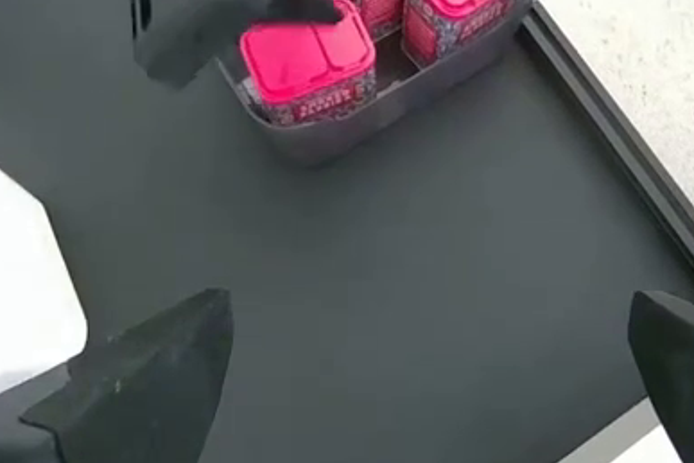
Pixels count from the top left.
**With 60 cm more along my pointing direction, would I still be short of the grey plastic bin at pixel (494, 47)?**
No.

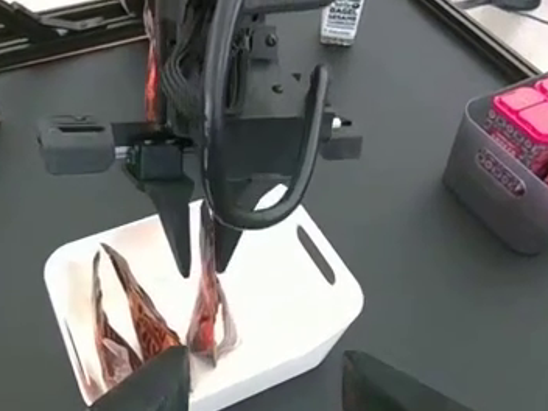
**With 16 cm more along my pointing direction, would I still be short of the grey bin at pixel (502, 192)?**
Yes.

